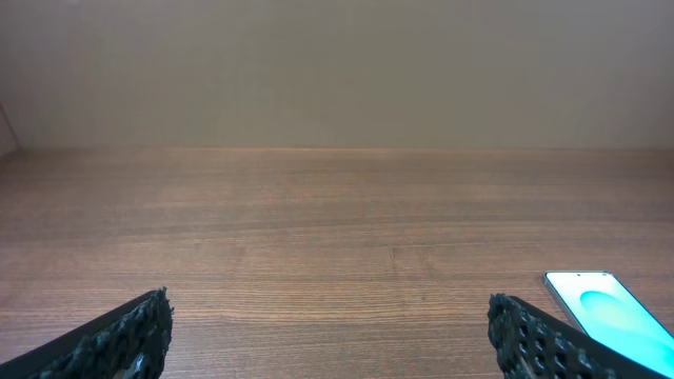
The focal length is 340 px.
Checking: how far is the surface at (x=523, y=314) from my camera right now?
=> 8.4 centimeters.
Estimate the camera's range to the surface at (x=315, y=177).
=> 52.9 centimeters.
Judging from the image, how far is the surface at (x=315, y=177) from the surface at (x=523, y=314)?
=> 45.5 centimeters.
depth of the surface at (x=110, y=188)
=> 49.4 centimeters.
